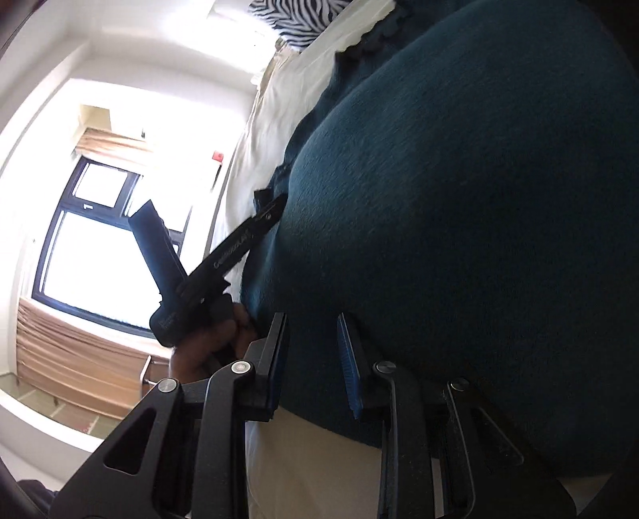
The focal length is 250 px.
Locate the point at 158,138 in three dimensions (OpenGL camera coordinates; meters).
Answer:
(-1.785, 1.364, -2.164)

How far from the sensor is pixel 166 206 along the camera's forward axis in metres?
2.521

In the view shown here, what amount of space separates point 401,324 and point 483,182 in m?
0.064

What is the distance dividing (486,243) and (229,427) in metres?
0.094

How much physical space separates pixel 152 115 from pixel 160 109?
15.5cm

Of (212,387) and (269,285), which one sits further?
(269,285)

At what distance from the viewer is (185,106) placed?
1.781m

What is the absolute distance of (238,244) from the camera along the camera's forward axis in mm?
221

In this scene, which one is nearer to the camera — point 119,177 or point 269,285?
point 269,285

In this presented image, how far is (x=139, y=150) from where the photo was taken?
7.202 feet

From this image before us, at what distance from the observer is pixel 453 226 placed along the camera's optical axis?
79 mm

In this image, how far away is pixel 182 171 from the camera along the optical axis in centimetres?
254.5

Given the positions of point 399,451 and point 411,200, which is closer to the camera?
point 399,451

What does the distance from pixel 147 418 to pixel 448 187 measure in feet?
0.417

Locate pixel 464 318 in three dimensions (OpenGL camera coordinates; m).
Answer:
(0.052, -0.021, -0.072)

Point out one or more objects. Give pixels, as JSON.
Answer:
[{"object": "window", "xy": [100, 255]}]

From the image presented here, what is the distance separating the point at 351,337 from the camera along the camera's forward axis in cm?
9.5

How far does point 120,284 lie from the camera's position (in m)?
2.053
